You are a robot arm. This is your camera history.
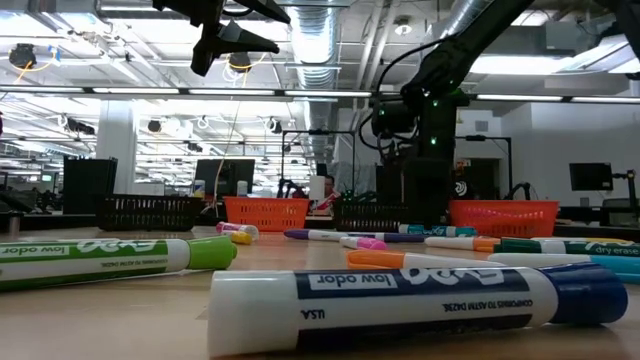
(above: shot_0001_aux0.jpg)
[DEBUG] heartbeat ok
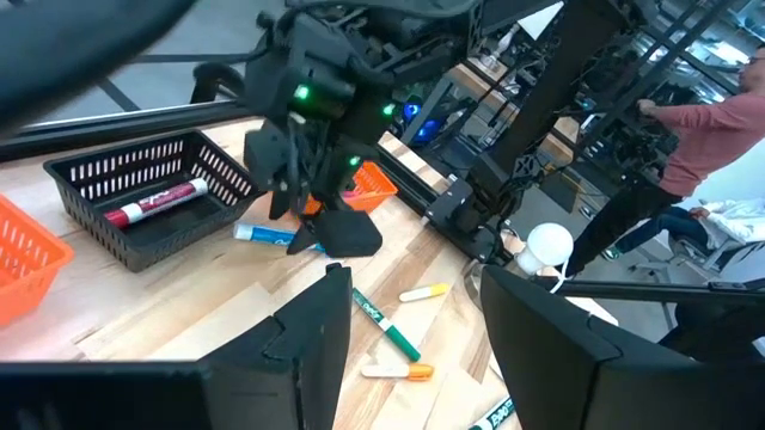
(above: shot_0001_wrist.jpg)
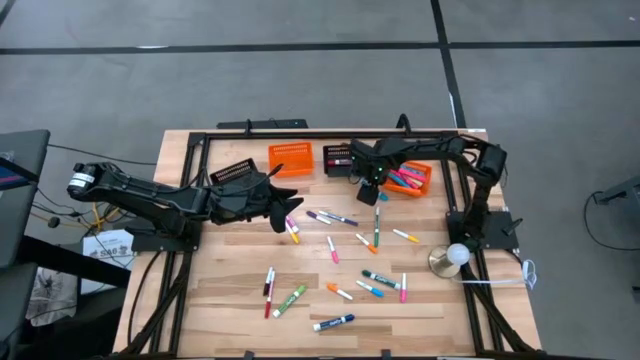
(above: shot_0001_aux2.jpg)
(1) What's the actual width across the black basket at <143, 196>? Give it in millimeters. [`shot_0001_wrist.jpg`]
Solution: 149
